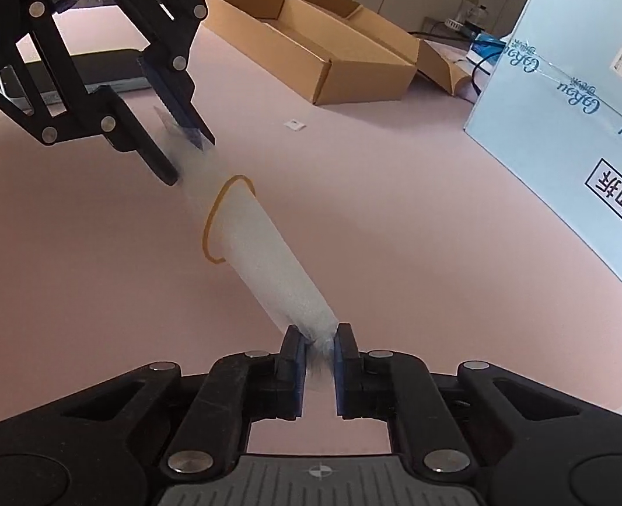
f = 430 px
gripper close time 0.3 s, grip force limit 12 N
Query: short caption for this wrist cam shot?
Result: Two grippers holding a whitish, translucent roll
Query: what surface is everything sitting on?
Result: a pinkish flat tabletop
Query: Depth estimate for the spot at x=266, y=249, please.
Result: approximately 16.8 cm
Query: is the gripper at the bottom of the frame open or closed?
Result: closed, pinching something
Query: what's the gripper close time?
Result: 0.3 s
